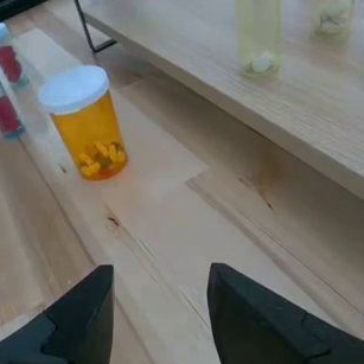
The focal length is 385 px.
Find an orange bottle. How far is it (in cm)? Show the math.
Location: (85, 125)
Opposite edges: (64, 69), (116, 173)
Span in the image = sqrt((116 - 64)**2 + (173 - 69)**2) = 116 px
Physical span ~ 7.9 cm
Distance from the camera = focal length * physical span / span in the image = 385 * 7.9 / 116 = 26.2 cm
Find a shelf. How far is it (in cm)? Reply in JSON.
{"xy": [311, 107], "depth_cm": 20.2}
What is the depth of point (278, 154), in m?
0.252
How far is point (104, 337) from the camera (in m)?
0.085
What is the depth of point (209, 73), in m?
0.255
